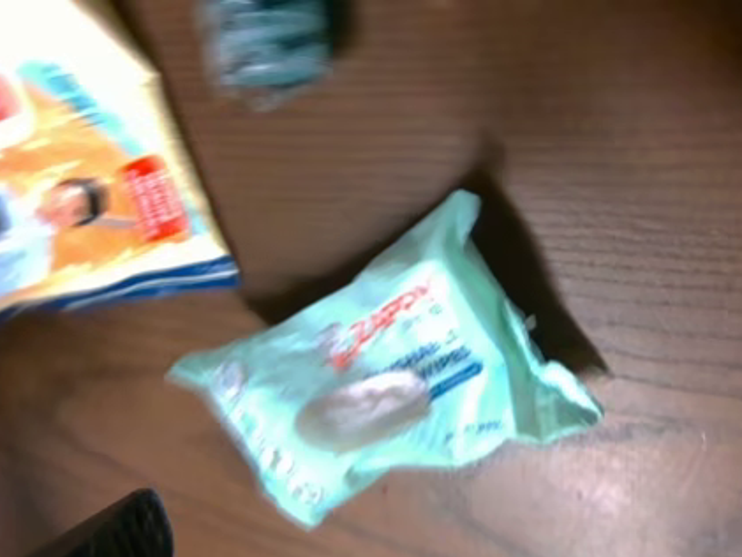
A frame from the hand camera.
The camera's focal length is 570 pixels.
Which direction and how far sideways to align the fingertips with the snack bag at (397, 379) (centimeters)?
left by 1.3
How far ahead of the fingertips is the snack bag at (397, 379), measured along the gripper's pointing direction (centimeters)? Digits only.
6.9
